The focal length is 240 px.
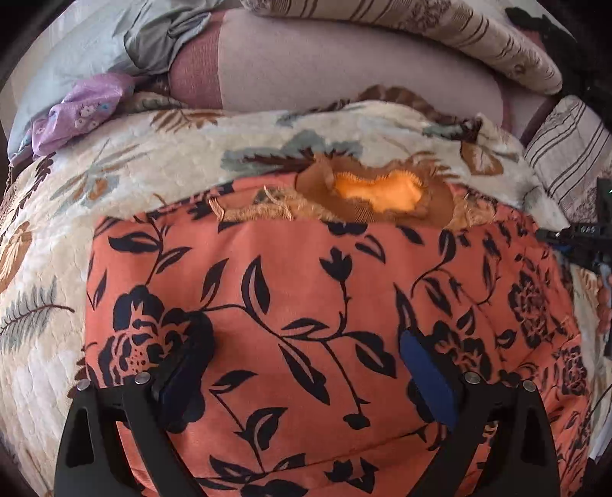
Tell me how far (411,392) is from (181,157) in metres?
0.288

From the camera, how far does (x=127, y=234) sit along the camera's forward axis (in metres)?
0.121

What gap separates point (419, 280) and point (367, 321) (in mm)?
48

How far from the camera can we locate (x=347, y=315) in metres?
0.122

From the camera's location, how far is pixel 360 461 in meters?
0.078

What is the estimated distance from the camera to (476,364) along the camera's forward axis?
0.365ft

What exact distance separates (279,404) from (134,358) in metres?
0.077

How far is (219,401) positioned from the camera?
9.1 centimetres

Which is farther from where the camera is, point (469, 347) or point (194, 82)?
point (194, 82)

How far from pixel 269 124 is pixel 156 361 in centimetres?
28.6

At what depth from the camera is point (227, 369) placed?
99 millimetres

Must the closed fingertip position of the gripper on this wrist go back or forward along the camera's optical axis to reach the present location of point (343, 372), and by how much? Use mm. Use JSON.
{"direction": "back", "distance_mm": 24}

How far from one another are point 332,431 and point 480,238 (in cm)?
18.3

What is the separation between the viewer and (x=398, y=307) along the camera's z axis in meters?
0.127

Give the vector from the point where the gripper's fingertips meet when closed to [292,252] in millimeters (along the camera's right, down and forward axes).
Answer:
(-7, -41, 5)

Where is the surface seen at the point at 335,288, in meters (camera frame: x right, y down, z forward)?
(0.017, 0.014, 0.128)

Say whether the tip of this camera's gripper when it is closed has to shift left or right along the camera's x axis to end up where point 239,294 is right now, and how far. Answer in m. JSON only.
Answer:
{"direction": "left", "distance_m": 0.034}

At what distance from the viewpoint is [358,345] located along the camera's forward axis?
4.50 inches

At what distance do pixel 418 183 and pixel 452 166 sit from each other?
0.124 meters

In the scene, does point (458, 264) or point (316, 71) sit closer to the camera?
point (458, 264)

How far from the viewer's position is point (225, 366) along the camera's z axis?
0.100 m

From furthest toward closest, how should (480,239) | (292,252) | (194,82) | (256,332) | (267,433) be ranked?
(194,82) → (480,239) → (292,252) → (256,332) → (267,433)

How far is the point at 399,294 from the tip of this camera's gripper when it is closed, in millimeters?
59

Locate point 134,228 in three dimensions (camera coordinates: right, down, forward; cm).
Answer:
(-11.6, -2.4, 12.7)

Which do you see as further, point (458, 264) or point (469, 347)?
point (458, 264)

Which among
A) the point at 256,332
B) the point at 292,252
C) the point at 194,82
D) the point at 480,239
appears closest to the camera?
the point at 256,332

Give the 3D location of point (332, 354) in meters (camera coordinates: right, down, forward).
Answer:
(0.014, 0.046, 0.110)
